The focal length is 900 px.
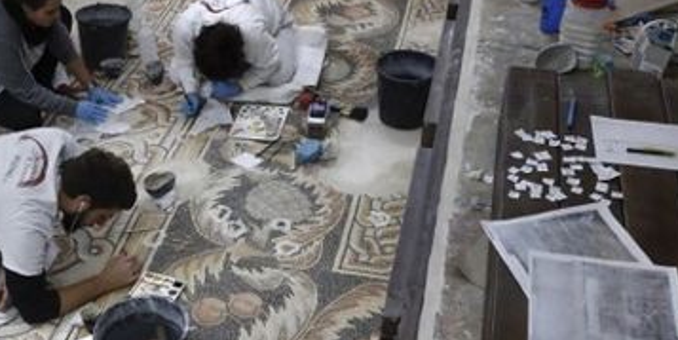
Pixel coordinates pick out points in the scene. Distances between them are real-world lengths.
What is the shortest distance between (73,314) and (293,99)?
1.28 m

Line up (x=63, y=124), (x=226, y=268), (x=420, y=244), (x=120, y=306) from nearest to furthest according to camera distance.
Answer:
(x=420, y=244), (x=120, y=306), (x=226, y=268), (x=63, y=124)

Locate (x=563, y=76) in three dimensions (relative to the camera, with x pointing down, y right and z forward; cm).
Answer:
(-21, 50, 210)

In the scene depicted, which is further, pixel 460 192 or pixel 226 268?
pixel 226 268

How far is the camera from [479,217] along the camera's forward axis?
1.77 meters

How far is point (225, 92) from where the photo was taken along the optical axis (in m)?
3.38

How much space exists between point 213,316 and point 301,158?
2.57 ft

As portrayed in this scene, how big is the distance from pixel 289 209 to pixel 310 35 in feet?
3.67

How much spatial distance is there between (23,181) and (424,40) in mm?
2109

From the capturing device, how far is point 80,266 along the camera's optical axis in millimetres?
2668

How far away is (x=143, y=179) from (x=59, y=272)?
48cm

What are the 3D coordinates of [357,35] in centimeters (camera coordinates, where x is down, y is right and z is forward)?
(-58, 8, 393)

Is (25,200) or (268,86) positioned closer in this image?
(25,200)

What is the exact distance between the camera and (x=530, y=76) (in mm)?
2072

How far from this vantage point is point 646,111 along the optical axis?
6.46 feet

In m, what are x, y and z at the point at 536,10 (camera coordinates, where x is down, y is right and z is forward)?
(-0.44, 0.55, 2.59)

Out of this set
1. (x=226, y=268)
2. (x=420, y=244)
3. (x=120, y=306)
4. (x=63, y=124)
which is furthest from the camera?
(x=63, y=124)

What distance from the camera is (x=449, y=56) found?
2.37 m

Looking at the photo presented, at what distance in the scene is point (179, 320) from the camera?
222 centimetres

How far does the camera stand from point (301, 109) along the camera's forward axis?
3.35 m

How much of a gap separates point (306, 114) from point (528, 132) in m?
1.52

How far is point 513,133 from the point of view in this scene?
1.87m

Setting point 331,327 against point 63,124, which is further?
point 63,124
